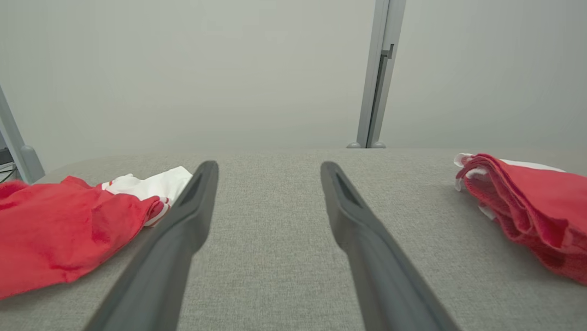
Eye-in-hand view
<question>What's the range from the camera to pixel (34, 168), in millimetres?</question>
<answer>I'd estimate 748 mm.</answer>
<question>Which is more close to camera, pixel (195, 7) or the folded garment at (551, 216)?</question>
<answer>The nearer one is the folded garment at (551, 216).</answer>
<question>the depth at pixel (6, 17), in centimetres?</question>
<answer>About 54.4 cm from the camera.</answer>
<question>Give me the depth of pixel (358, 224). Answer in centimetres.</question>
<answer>It's 7.7 cm away.</answer>
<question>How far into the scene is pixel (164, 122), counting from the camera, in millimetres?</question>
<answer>Pixel (164, 122) sits about 702 mm away.</answer>
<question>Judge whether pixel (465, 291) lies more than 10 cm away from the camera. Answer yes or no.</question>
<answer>Yes</answer>
